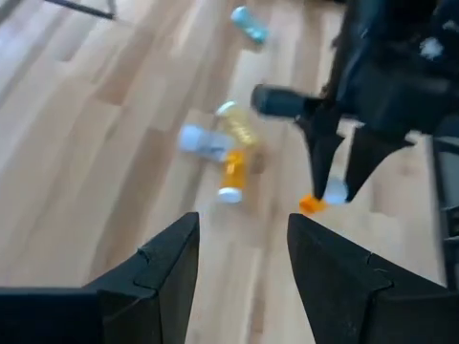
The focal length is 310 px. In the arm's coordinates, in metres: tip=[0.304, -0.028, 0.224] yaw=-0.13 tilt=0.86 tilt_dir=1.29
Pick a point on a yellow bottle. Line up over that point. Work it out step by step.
Yellow bottle: pixel (234, 173)
Spot straight below the gripper: (192, 304)
Error right in the picture ≈ 0.042 m
Error up in the picture ≈ 0.146 m
Picture right, in the arm's axes = (cos(yaw), sin(yaw)) = (cos(-0.13), sin(-0.13)) = (0.992, -0.130)
Picture up, in the arm's axes = (-sin(yaw), cos(yaw)) = (0.130, 0.992)
Move = error right * picture right + error up * picture up = 0.042 * (0.992, -0.130) + 0.146 * (0.130, 0.992) = (0.061, 0.139) m
Target = tip + move = (0.304, -0.028) + (0.061, 0.139) = (0.365, 0.111) m
Length of the move = sqrt(0.061^2 + 0.139^2) = 0.152 m
Already lined up (within 0.02 m)? 0.152 >= 0.02, so no
